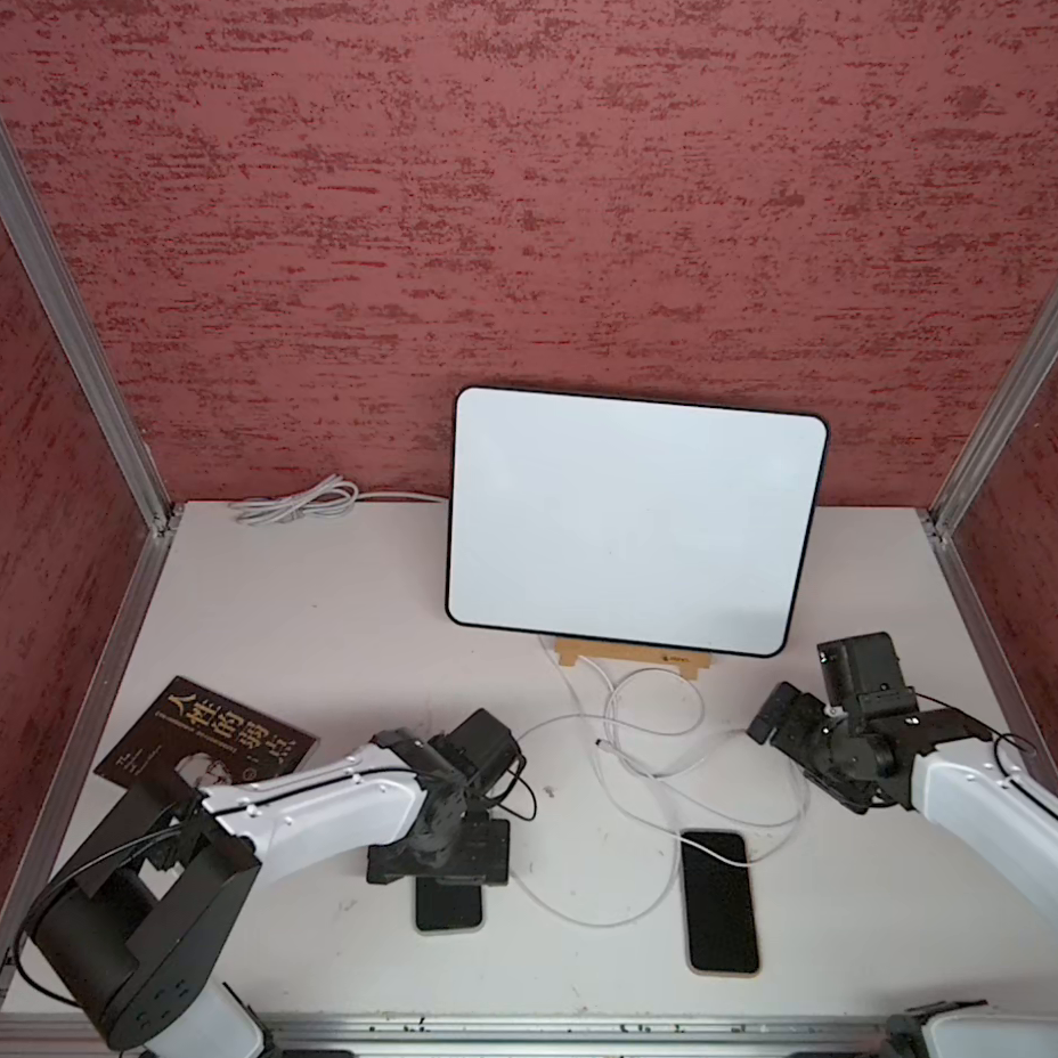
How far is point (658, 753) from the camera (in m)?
0.974
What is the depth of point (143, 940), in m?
0.448
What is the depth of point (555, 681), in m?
1.044
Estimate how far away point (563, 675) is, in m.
1.046
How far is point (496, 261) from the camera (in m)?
0.962
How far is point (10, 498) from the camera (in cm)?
92.1
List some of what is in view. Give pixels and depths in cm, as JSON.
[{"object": "white board black frame", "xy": [680, 525], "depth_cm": 96.7}, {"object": "wooden board stand", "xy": [689, 661], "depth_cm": 101.1}, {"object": "coiled white cable at back", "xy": [254, 511], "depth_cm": 119.5}]
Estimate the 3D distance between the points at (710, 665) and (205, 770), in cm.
60.8
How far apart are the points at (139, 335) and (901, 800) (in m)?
1.000
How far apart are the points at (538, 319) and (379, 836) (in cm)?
67.6
